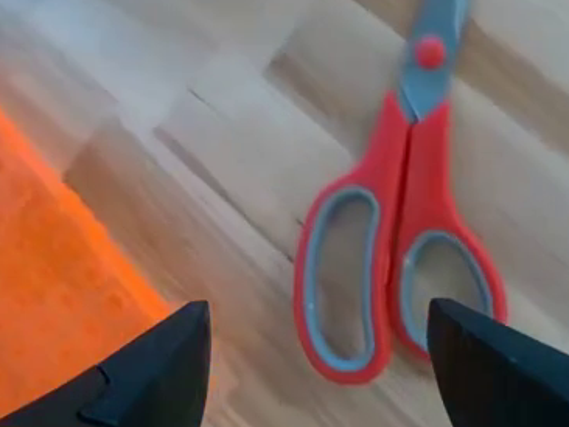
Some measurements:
Report the distance the red-handled scissors at pixel (401,249) lies ahead of the fingertips along the gripper's heading. Roughly is fine. Tell me briefly.
Answer:
3 inches or so.
Would lining up on the red-handled scissors at pixel (401,249) mean heading right? (Y/N)
Answer:
Y.
